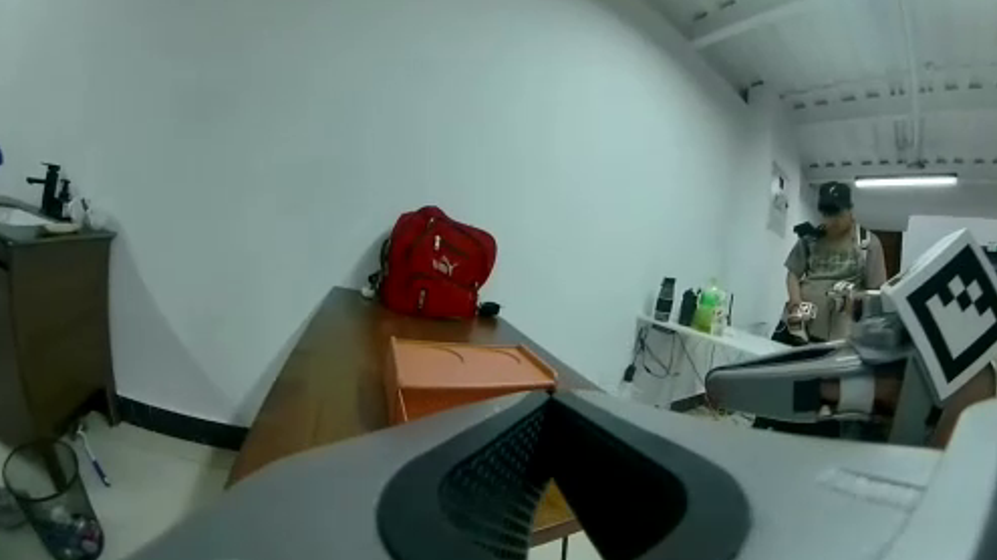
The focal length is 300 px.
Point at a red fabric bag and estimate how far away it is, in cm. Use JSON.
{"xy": [438, 260], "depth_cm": 90.6}
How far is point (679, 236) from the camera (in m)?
1.786
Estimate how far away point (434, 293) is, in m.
0.859
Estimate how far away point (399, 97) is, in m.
0.971
